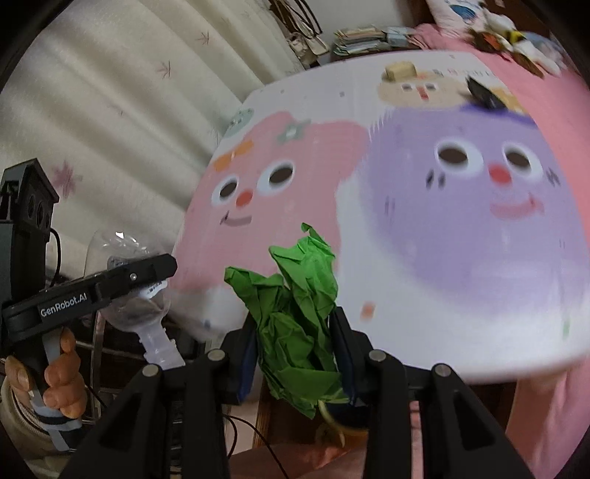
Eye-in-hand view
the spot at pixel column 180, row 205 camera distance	427 mm
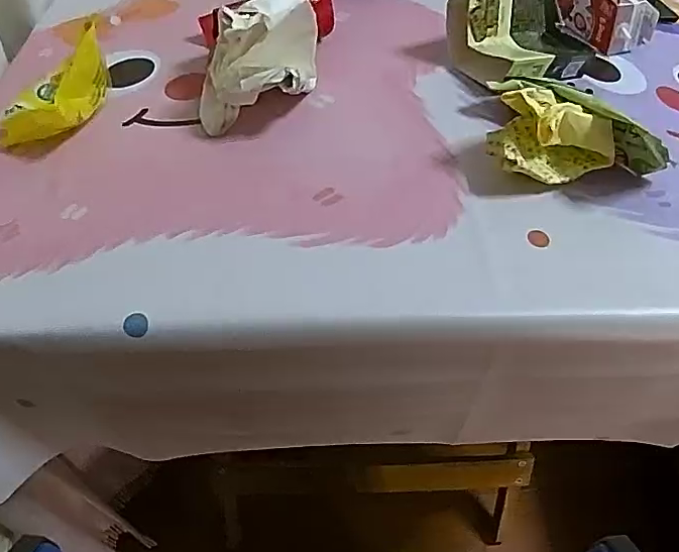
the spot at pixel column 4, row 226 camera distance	333 mm
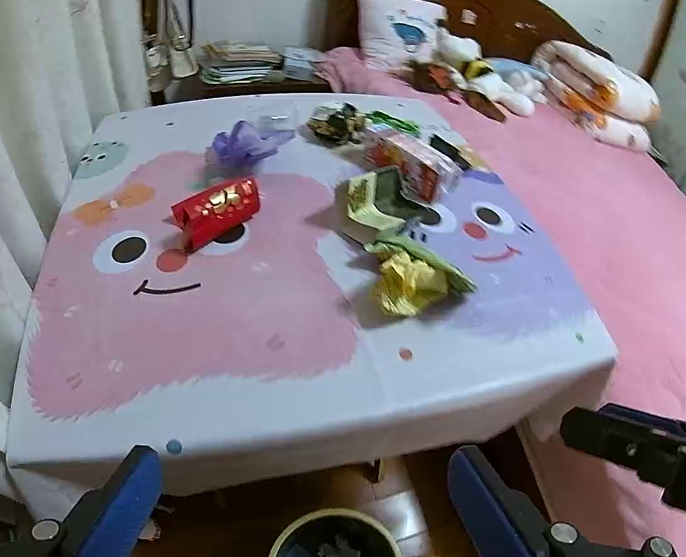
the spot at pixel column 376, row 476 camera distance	861 mm
